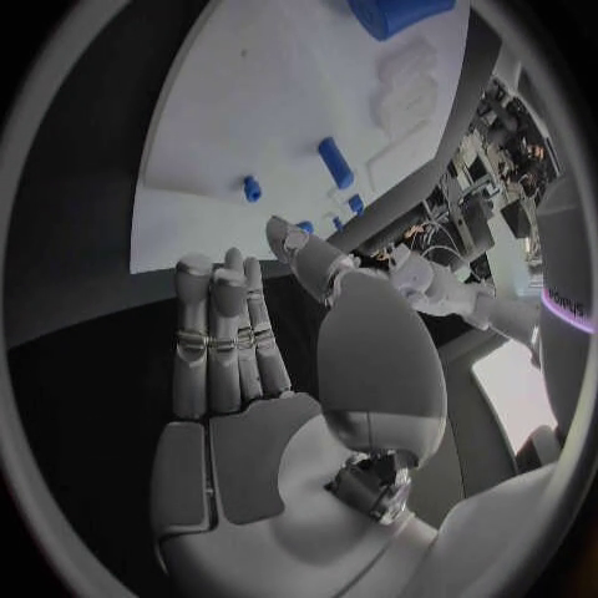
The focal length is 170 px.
Euclidean pixel <395, 187>–pixel <213, 237> (centimeters) = 38.8
camera proximity pixel <408, 178> vs pixel <213, 237> = pixel <213, 237>
measured depth of pixel <237, 143> (centimeters) = 10.0
distance camera to pixel <265, 132> (centimeters) = 10.3
measured depth of pixel <232, 117> (centimeters) = 8.0
camera depth of pixel <324, 176> (centimeters) = 18.4
